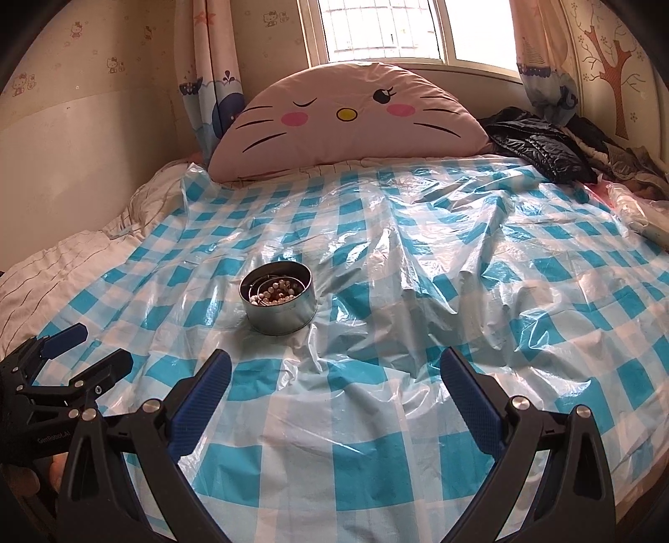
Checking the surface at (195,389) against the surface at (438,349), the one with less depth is the surface at (195,389).
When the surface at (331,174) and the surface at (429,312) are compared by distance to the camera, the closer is the surface at (429,312).
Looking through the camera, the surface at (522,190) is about 534 mm away.
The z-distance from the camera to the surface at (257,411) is 209 mm.
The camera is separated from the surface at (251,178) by 930 mm.
